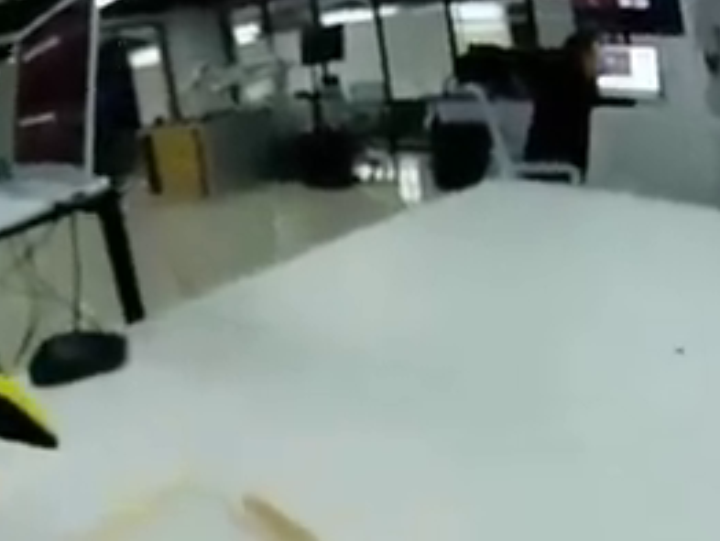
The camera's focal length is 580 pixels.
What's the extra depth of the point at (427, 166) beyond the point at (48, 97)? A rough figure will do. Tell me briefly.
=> 12 feet, approximately.
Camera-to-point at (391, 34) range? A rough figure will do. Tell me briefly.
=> Depth: 16 feet.
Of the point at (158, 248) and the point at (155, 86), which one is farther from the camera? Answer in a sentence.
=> That's the point at (155, 86).
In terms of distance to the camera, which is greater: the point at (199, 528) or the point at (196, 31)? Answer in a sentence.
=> The point at (196, 31) is further.
